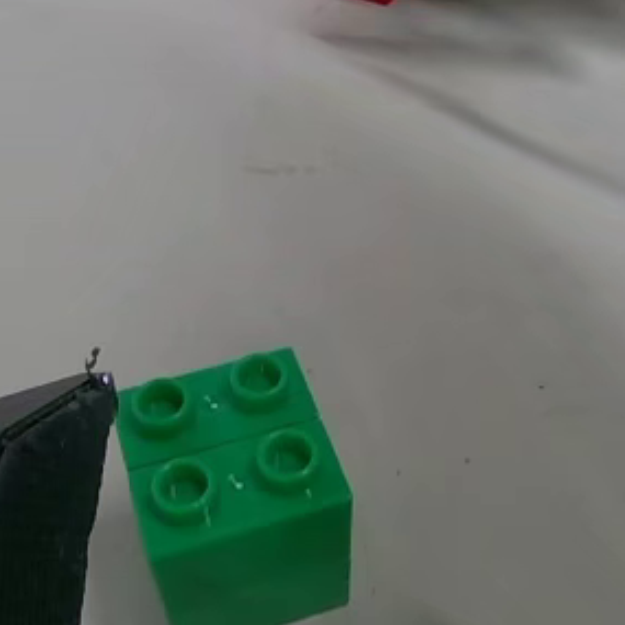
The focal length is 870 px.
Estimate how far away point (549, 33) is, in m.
0.287
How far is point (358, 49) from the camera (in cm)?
28.3
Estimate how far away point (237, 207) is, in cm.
23.2
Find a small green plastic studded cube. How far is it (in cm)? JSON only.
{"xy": [235, 494], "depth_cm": 13.1}
